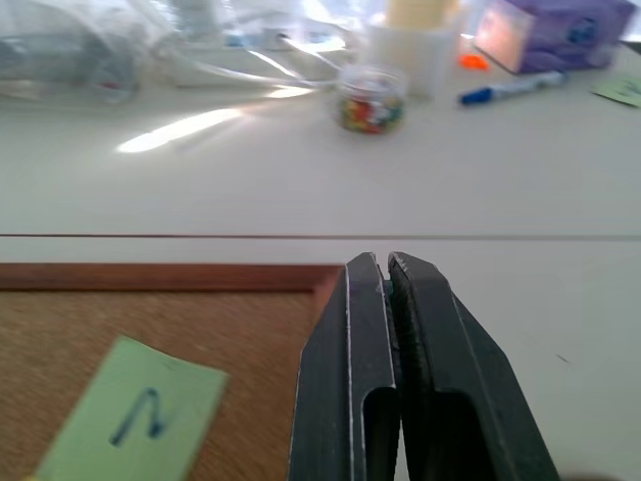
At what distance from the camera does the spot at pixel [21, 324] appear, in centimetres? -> 18.7 centimetres
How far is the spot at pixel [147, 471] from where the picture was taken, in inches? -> 5.6 inches
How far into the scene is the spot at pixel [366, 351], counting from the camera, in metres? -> 0.064 metres
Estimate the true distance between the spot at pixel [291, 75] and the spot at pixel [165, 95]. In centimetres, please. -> 12.5 centimetres
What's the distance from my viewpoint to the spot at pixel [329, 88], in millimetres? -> 400 millimetres
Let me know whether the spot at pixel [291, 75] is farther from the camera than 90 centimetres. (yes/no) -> no
